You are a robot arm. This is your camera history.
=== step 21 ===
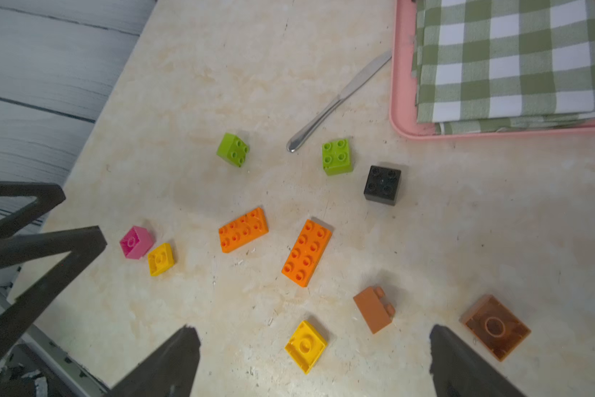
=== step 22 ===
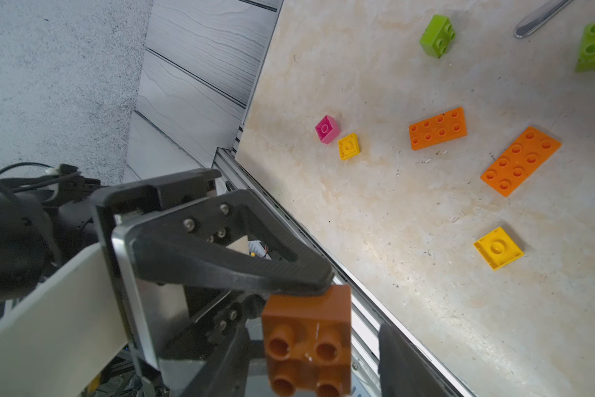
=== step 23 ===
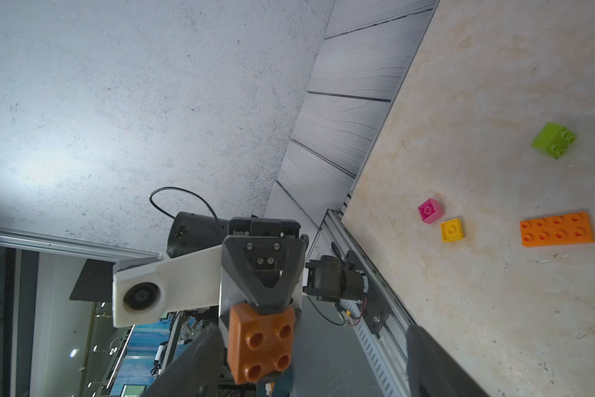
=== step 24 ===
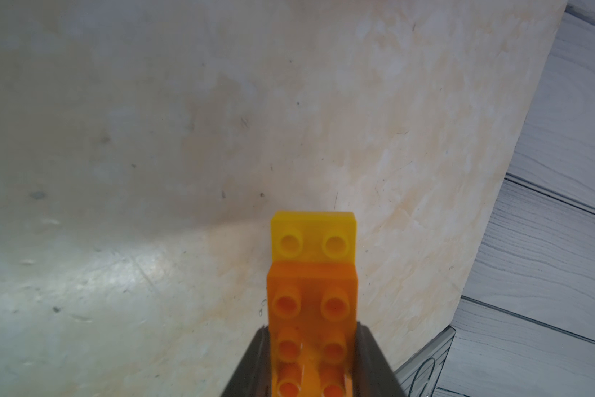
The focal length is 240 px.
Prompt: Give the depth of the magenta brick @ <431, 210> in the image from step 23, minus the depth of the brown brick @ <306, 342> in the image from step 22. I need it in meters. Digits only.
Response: 0.362

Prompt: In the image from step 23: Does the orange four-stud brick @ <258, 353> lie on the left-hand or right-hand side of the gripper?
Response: left

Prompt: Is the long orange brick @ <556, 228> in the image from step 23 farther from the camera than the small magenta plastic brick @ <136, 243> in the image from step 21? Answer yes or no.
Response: No.

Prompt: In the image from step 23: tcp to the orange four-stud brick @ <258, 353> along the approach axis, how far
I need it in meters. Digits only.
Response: 0.014

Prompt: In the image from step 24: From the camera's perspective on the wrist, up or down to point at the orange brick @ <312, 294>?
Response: up

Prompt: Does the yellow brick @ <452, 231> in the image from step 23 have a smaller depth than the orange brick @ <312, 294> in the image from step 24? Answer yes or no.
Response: No.

